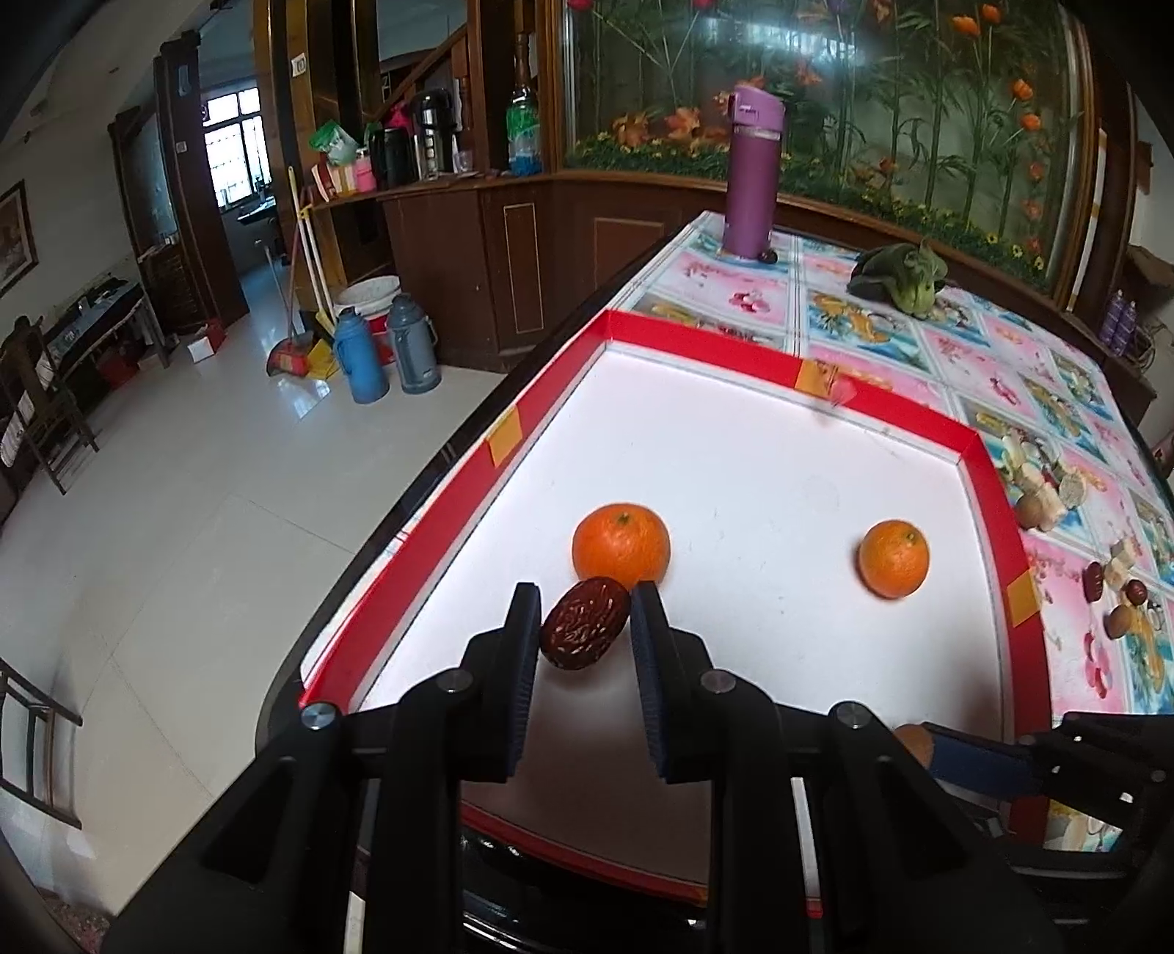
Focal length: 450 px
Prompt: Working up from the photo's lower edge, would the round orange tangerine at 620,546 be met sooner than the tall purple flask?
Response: yes

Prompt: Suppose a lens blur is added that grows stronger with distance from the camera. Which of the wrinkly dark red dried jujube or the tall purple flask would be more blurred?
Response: the tall purple flask

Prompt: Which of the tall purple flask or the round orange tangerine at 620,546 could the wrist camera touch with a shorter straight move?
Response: the round orange tangerine

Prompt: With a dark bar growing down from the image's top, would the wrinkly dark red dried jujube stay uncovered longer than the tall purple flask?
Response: yes

